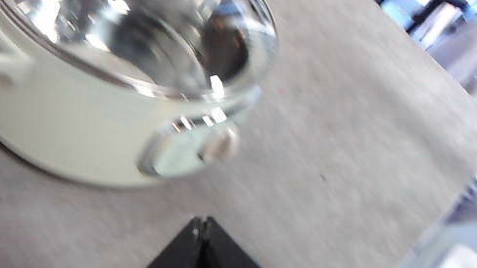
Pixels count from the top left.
How far away from the fingertips is the pot seen at <68, 117>? (in cm) Return JSON.
Answer:
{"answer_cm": 19.7}
